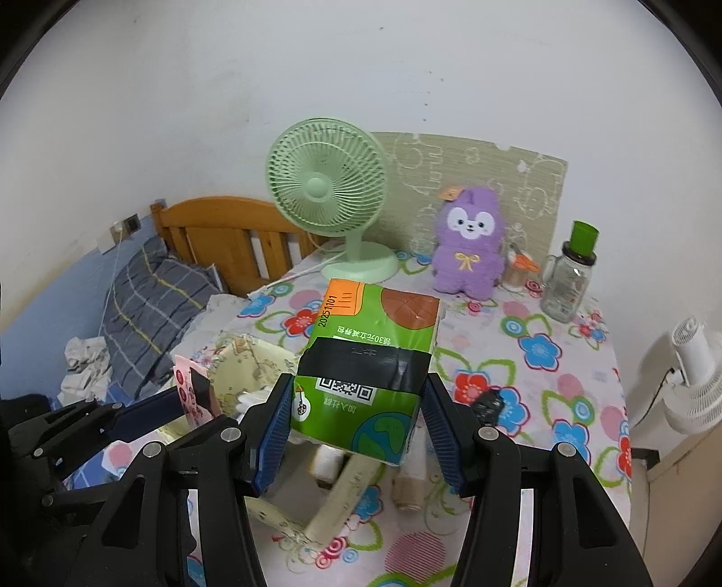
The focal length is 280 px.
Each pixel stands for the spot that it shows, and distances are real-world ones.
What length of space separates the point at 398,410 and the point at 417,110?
58.2 centimetres

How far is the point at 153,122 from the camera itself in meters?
0.73

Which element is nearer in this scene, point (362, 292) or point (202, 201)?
point (362, 292)

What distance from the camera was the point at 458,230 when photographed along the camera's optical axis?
0.48 m

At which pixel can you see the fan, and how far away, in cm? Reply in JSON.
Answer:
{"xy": [327, 190], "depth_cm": 40.7}

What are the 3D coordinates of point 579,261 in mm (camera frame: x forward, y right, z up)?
(355, 372, 80)

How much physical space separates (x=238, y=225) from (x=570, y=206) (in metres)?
0.93

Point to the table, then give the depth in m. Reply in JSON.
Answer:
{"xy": [564, 361], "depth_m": 0.359}

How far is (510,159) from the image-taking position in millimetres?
436

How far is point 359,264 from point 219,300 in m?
0.44

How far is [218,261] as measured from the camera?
38.71 inches

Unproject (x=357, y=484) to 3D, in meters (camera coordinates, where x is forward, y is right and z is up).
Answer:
(0.195, -0.001, -0.142)

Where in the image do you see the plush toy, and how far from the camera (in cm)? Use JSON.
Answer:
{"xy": [472, 244], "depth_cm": 46.8}

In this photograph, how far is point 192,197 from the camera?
893 mm

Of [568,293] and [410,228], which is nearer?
[568,293]

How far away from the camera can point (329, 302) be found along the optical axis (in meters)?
0.12

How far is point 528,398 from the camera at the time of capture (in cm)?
32.1

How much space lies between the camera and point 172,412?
0.424 ft

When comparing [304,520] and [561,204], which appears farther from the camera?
[561,204]

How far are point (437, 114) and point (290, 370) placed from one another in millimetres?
541
